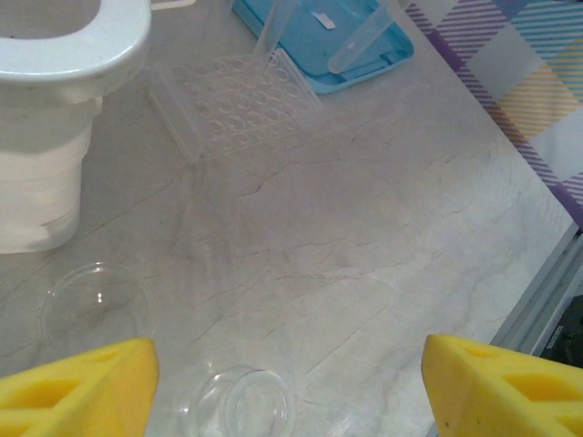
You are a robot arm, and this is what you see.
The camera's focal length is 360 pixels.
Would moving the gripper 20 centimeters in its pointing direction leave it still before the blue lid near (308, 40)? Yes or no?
Yes.
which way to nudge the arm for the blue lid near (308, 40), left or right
Right, as far as I can tell.
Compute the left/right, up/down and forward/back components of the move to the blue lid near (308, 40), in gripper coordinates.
It's 2.7 centimeters to the right, 7.8 centimeters up and 40.6 centimeters forward.
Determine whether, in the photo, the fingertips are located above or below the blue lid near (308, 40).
In the photo, the fingertips are below the blue lid near (308, 40).
